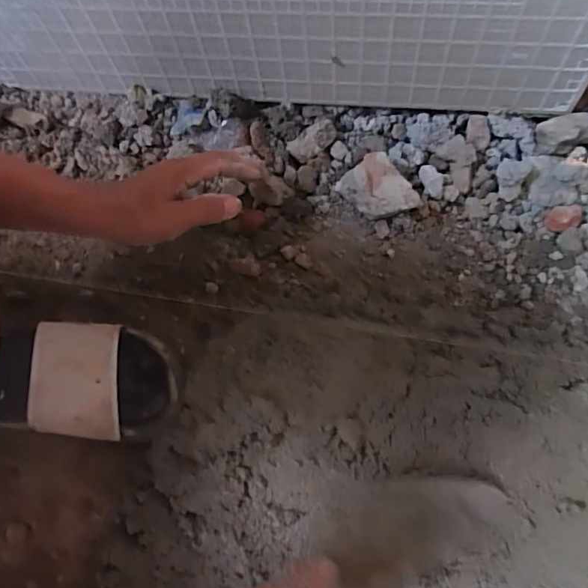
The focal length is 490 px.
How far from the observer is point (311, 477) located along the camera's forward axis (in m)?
0.44

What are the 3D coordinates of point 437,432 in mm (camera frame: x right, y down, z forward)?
(129, 124, 442)

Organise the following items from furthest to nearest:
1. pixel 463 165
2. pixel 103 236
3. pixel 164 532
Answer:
pixel 463 165
pixel 164 532
pixel 103 236

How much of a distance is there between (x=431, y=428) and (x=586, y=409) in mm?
139

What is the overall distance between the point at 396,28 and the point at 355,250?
0.20m

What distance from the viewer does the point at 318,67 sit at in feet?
1.51

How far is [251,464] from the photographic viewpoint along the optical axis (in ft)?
1.45

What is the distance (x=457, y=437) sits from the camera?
1.436ft

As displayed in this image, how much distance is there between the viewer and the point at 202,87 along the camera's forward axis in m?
0.51

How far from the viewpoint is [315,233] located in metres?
0.50

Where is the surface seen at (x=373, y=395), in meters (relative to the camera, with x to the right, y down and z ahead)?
(0.073, 0.093, 0.452)

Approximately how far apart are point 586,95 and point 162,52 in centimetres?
40.5

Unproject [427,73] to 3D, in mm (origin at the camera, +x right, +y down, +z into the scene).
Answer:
(121, -201, 449)

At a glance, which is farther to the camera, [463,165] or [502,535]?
[463,165]

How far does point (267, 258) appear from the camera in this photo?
1.620 feet

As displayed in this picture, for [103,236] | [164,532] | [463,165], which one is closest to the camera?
[103,236]

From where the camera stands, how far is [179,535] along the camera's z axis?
1.454ft

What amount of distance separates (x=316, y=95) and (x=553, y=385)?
0.35 metres

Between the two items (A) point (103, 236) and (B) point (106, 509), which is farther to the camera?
(B) point (106, 509)

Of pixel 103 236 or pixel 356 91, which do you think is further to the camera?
pixel 356 91

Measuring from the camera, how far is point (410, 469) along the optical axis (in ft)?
1.43

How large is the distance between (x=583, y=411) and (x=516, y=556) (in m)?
0.14

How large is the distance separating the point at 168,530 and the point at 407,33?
47.9cm
